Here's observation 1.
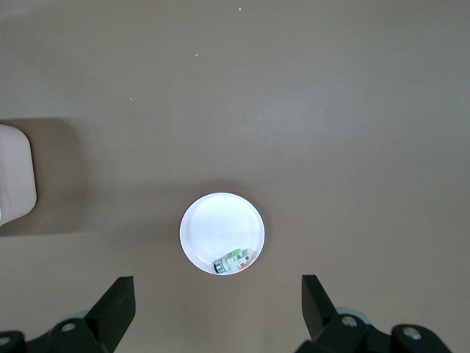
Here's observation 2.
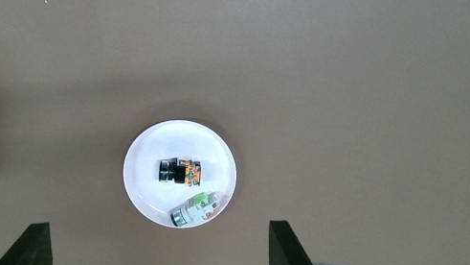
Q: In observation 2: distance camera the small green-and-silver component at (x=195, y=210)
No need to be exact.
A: Roughly 59 cm
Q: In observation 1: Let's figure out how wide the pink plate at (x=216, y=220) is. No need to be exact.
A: Roughly 19 cm
